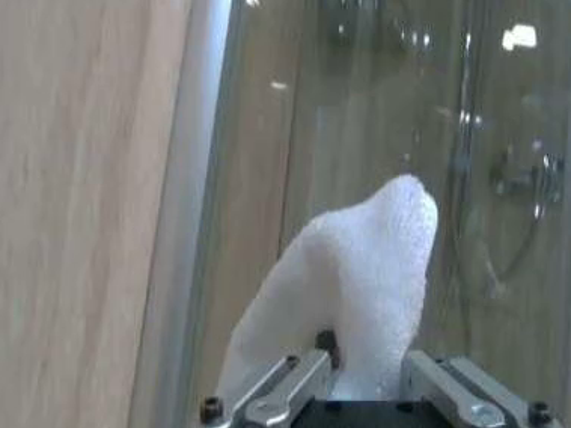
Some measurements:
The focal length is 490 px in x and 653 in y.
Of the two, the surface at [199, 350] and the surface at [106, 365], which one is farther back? the surface at [199, 350]
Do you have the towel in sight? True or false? true
